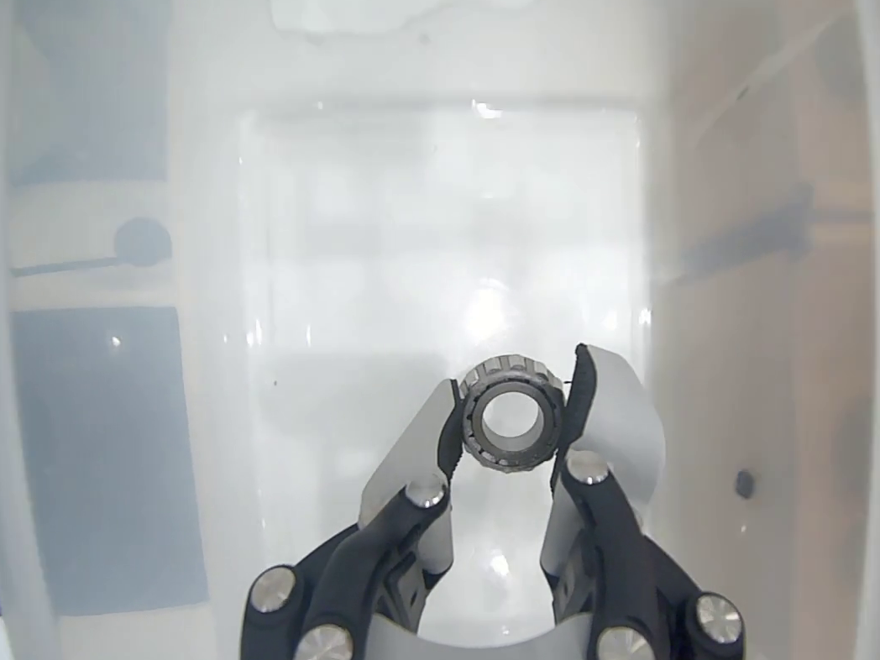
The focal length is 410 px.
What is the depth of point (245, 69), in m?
0.16
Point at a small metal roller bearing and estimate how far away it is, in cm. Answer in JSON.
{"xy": [508, 374], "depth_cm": 12.5}
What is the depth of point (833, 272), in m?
0.09
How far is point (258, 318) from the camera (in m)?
0.16
